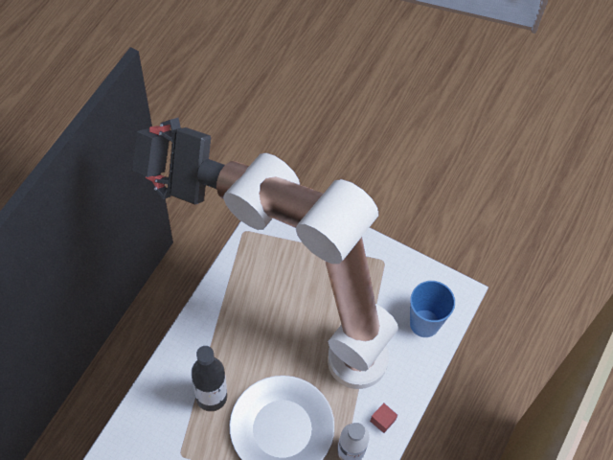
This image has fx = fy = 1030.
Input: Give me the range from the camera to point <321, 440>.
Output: Roughly 6.3 ft.
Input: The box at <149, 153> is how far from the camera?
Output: Roughly 6.0 ft.
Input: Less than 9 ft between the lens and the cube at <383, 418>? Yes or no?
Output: Yes.
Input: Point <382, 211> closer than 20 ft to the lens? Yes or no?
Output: Yes.
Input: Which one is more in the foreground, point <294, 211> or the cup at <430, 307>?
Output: Point <294, 211>.
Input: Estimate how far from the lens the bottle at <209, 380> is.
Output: Roughly 5.9 ft.
